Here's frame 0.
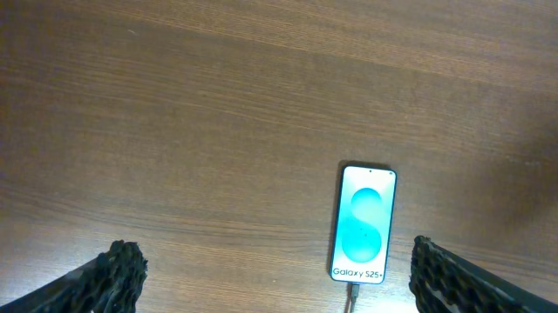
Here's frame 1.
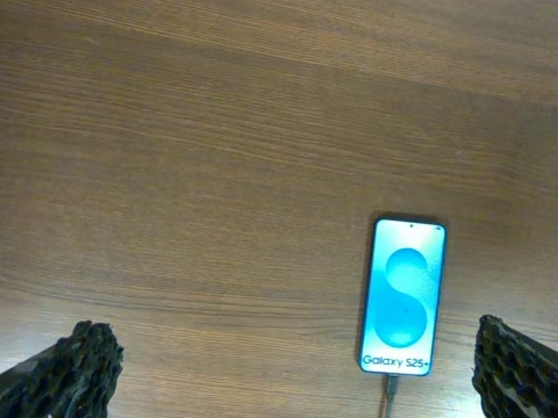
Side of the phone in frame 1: right.
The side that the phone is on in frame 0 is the right.
